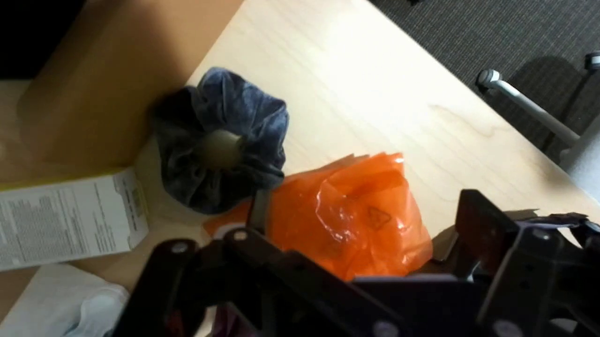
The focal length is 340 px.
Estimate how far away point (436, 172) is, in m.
0.260
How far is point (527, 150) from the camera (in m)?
0.262
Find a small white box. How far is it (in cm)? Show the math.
Location: (73, 219)
Edge pixels: (64, 181), (75, 259)
Apparent span = sqrt((75 - 64)^2 + (259 - 181)^2) = 79 px
True span ≈ 5.0 cm
Depth = focal length * true span / apparent span = 340 * 5.0 / 79 = 21.5 cm
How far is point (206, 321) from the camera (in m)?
0.268
